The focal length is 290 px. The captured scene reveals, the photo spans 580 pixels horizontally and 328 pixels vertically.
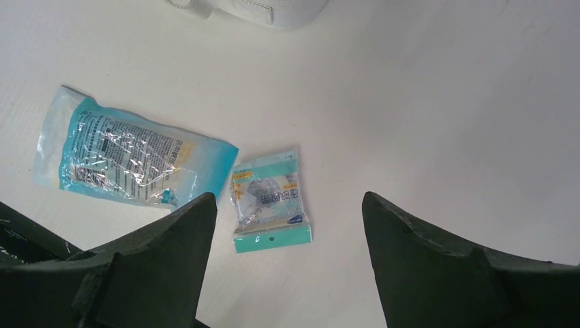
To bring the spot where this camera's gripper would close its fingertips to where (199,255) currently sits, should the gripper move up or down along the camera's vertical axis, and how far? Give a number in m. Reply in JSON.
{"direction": "down", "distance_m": 0.021}

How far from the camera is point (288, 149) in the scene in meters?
0.287

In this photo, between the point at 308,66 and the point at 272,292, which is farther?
the point at 272,292

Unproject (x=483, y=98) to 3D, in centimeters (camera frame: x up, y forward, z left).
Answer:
(6.5, 28.6, -18.7)

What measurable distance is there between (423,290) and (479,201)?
27.1 centimetres

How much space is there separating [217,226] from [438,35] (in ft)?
0.928

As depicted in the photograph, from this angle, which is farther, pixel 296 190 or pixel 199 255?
pixel 296 190

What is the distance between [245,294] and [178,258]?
238mm

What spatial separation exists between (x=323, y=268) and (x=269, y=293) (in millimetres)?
64

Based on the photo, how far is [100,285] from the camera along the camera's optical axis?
0.058 m

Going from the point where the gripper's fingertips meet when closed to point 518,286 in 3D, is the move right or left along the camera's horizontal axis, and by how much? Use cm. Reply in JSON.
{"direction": "right", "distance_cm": 3.9}

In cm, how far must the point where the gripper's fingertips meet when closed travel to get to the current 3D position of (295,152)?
13.5

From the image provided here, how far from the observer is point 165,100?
27.5 cm

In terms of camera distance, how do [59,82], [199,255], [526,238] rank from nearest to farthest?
[199,255] → [59,82] → [526,238]

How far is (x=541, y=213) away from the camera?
0.308m

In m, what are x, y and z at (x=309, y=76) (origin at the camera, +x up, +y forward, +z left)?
(0.082, 0.276, -0.016)

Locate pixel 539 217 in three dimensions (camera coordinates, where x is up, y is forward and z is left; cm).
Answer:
(-5.7, 30.8, -26.2)

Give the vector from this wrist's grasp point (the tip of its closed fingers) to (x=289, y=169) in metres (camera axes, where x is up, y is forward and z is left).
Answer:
(0.012, 0.130, 0.001)

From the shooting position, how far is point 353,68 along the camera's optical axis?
0.277 metres

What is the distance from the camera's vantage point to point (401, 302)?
0.320 ft

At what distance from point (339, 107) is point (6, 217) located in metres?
0.357

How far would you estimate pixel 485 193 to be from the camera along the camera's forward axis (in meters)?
0.302

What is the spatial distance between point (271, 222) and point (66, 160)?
19.9 cm

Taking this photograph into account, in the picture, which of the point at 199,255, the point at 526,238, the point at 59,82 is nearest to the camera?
the point at 199,255

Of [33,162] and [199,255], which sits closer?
[199,255]

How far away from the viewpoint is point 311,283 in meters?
0.311

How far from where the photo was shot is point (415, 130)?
288 mm
